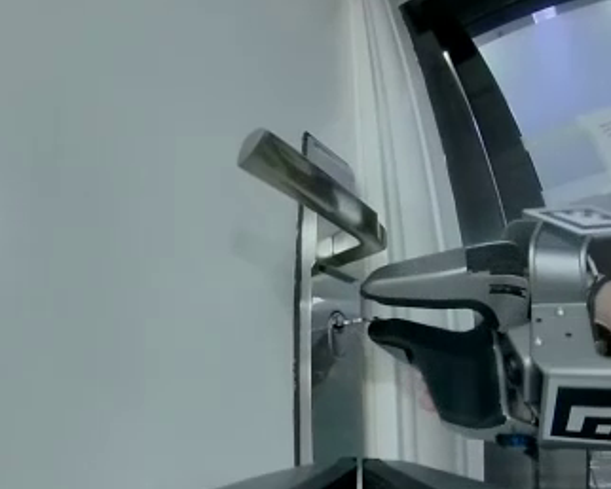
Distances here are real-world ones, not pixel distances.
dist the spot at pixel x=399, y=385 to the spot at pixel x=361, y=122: 0.345 m
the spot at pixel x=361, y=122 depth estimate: 0.397 m
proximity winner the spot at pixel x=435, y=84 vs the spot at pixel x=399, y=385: The spot at pixel x=399, y=385
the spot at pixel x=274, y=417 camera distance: 0.170 m
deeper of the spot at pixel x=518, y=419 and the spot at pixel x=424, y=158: The spot at pixel x=424, y=158
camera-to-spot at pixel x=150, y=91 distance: 0.197 m
